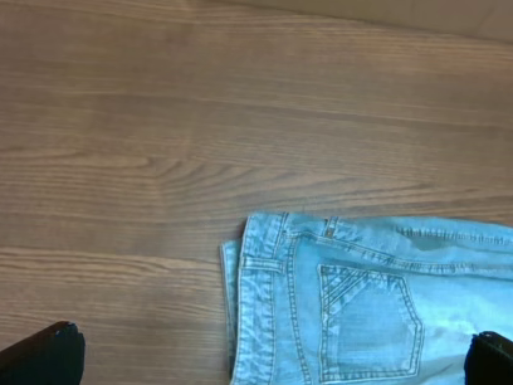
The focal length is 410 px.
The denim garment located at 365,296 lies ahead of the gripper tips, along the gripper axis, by 31.0 cm.
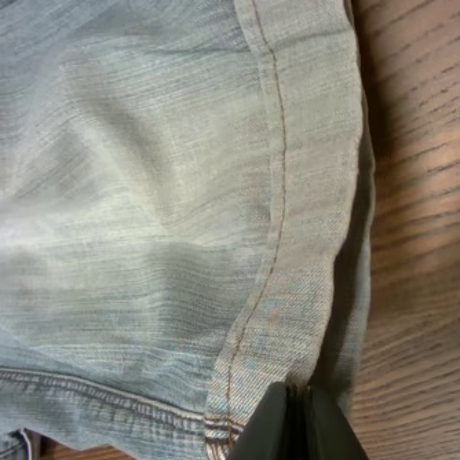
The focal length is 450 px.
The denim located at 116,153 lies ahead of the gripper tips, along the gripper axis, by 14.8 cm.
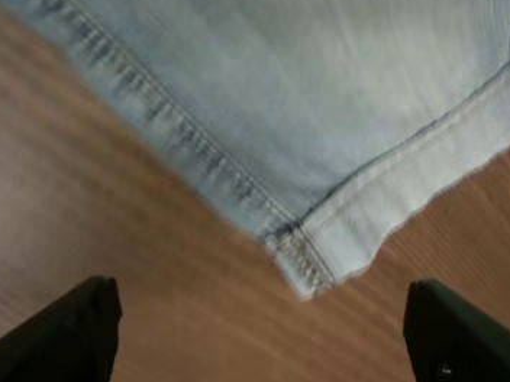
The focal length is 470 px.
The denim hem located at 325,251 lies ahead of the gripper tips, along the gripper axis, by 10.3 cm.
